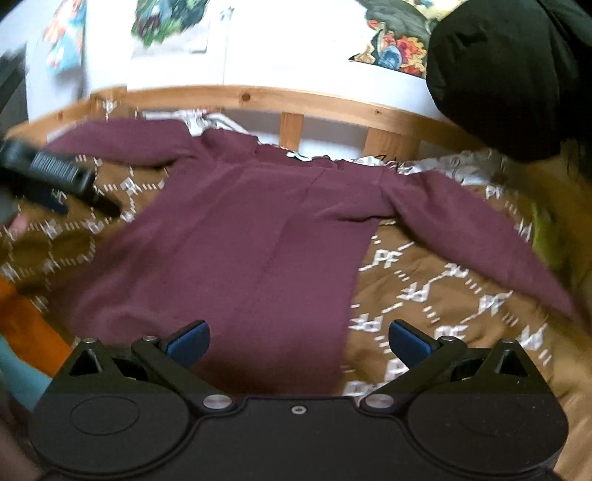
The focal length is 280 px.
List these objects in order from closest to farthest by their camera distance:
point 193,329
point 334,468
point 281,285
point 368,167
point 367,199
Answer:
point 334,468 < point 193,329 < point 281,285 < point 367,199 < point 368,167

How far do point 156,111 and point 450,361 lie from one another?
0.704m

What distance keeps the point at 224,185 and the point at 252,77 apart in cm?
31.4

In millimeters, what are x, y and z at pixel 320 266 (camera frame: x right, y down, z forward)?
(26, 15, 347)

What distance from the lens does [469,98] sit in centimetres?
24.7

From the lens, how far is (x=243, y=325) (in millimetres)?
291

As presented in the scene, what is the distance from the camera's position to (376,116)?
48.6 centimetres

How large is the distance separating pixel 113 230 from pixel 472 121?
0.531 m

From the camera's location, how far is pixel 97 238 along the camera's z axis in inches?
13.47

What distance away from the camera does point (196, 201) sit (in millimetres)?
395

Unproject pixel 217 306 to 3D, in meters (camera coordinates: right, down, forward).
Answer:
(-0.094, 0.059, 0.303)

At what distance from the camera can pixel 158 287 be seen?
12.14 inches

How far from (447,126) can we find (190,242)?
530 mm

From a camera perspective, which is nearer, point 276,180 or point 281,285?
point 281,285

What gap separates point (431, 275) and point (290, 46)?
0.534 m

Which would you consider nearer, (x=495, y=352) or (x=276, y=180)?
(x=495, y=352)

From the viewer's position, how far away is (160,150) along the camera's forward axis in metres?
0.433

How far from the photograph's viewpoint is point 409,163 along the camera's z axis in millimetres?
525

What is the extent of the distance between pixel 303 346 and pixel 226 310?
9.5cm

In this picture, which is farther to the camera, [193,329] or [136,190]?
[136,190]

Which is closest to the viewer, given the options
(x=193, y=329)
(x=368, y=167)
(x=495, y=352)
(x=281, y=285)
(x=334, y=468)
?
(x=334, y=468)

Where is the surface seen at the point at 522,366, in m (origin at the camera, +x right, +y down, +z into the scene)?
(0.068, 0.034, 0.059)

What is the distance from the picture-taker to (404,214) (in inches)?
13.58
